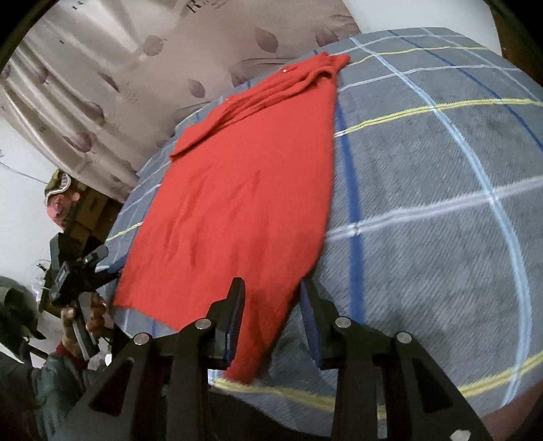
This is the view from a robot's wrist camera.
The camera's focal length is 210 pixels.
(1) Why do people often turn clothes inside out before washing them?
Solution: It helps protect the outer surface from fading and wear.
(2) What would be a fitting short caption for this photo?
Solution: Garment laid out on a bed
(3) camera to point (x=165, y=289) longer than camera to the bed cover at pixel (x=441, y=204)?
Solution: Yes
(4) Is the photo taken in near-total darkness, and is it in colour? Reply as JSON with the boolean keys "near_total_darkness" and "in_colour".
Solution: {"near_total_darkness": false, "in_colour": true}
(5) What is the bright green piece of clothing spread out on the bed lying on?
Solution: The clothing is red, not green, and it is lying on a grey plaid cover.
